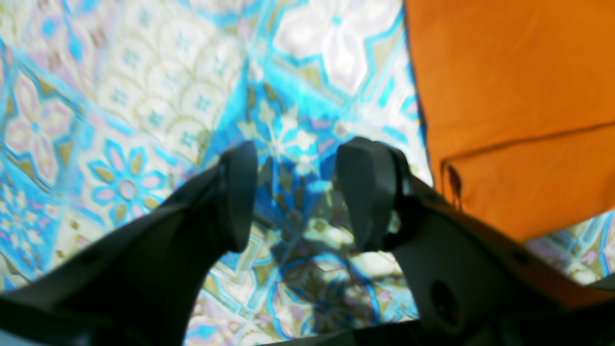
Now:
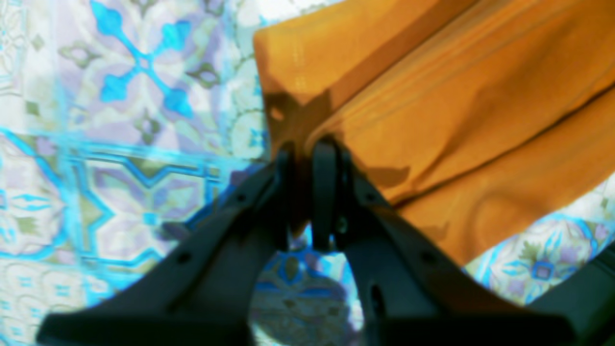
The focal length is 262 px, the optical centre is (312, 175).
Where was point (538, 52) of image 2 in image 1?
out of view
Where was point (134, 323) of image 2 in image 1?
on the gripper
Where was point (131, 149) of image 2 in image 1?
out of view
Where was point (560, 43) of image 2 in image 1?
out of view
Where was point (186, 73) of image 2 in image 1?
out of view
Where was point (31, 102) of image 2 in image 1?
out of view
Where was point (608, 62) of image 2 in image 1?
out of view
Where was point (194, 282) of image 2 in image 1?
on the gripper
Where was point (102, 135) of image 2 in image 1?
out of view
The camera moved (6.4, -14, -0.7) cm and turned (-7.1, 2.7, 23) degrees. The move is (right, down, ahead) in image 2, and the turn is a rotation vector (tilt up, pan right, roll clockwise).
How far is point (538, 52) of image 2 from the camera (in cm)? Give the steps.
Match in image 1: out of view, so can't triangulate
Depth: about 12.6 cm
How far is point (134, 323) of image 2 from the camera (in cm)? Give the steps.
Match in image 1: it moves with the camera, so can't triangulate
Depth: about 4.0 cm
